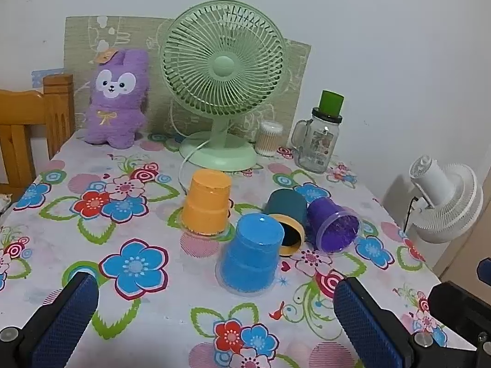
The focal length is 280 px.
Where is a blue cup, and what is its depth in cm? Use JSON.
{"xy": [247, 265], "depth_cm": 30.1}
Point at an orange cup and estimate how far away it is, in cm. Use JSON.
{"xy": [206, 201], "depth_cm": 36.8}
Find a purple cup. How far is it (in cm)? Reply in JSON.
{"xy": [342, 230], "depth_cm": 41.8}
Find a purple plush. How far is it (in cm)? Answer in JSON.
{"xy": [114, 119], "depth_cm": 56.1}
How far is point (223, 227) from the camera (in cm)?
40.0
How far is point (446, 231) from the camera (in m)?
0.630
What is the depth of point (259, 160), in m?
0.645
